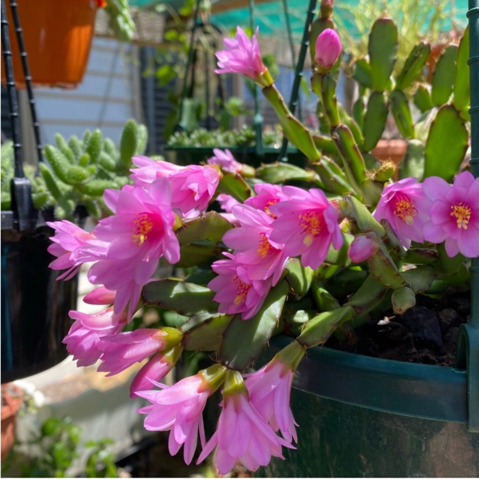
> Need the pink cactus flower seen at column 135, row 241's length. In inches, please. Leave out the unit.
3.1
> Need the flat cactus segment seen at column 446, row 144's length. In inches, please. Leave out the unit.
2.0
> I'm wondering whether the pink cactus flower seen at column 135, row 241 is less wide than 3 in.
yes
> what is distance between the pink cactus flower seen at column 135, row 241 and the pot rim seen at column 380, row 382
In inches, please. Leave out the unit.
6.6
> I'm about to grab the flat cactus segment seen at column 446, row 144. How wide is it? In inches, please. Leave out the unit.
1.2
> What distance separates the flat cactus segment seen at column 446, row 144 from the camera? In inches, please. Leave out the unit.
23.6
